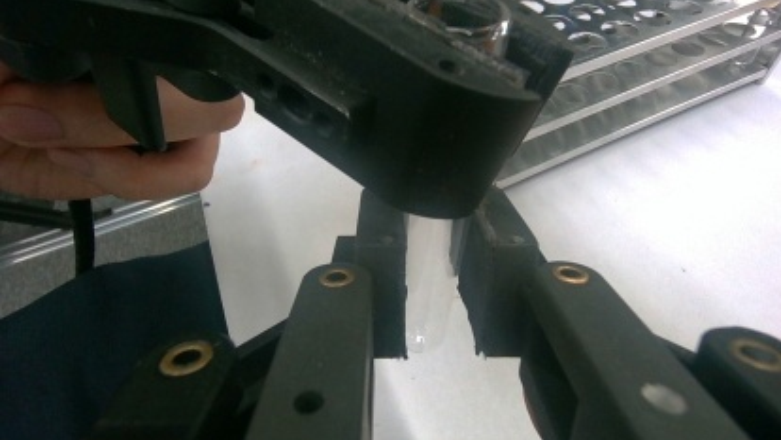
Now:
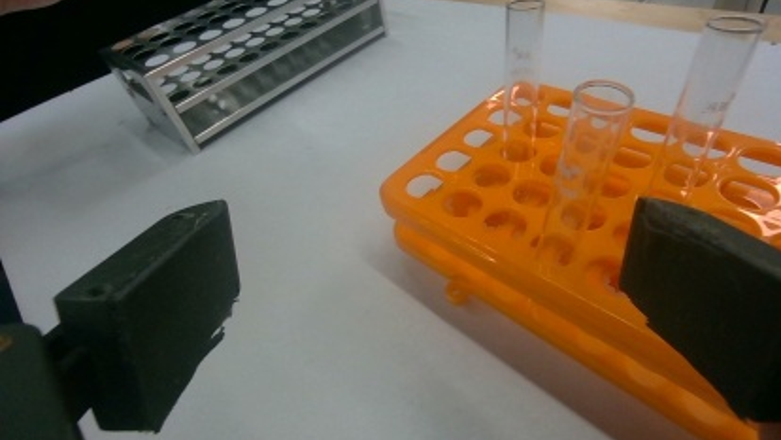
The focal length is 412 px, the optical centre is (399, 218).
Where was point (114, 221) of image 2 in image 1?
hidden
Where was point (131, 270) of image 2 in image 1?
on the gripper
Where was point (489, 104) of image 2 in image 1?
out of view
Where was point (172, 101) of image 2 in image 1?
hidden
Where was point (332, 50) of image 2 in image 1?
[694, 92]
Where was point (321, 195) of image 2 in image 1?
hidden
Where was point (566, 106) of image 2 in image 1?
out of view
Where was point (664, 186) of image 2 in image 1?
out of view
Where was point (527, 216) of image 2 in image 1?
out of view
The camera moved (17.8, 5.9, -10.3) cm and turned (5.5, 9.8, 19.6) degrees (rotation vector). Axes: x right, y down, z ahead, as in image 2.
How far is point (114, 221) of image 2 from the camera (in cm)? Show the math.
Match in image 1: hidden, so can't triangulate
Estimated depth ~ 30.0 cm
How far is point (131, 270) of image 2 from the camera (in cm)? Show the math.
Match in image 1: it moves with the camera, so can't triangulate
Estimated depth ~ 6.3 cm
